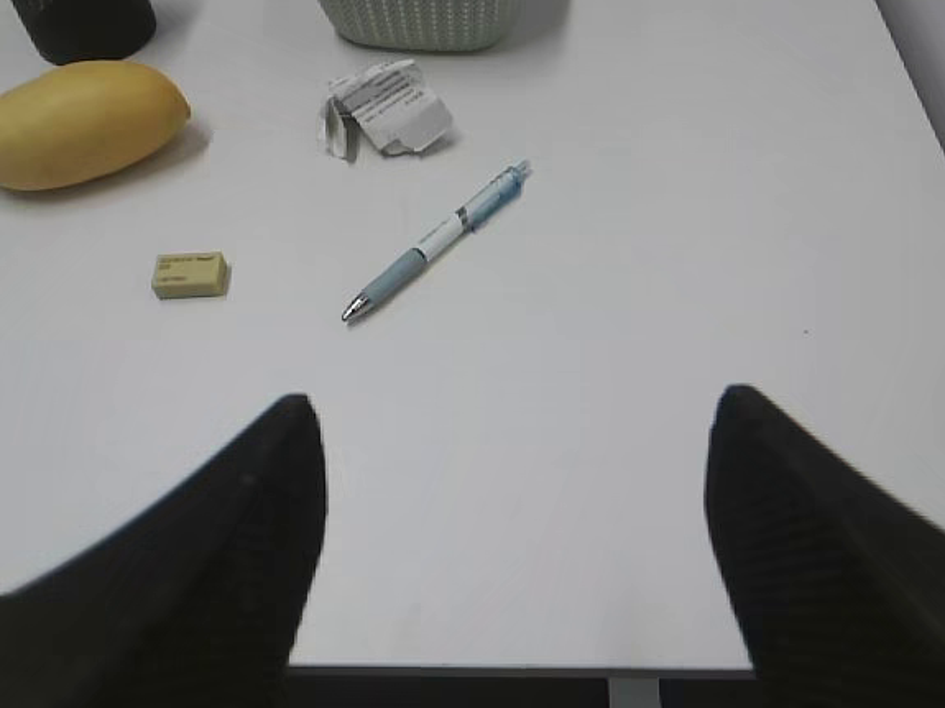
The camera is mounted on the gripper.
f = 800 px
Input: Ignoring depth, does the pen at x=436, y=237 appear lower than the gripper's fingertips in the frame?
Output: no
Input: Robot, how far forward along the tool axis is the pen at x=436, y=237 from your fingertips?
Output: roughly 11.8 in
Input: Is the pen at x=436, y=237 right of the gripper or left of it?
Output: left
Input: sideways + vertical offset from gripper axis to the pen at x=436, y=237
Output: 1.6 in to the left, then 3.2 in down
